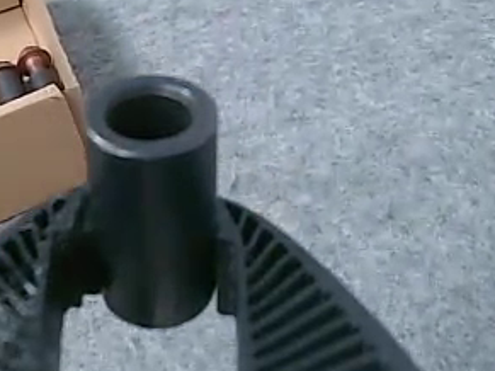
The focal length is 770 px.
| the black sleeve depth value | 0.11 meters |
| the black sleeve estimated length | 0.04 meters |
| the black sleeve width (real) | 0.02 meters |
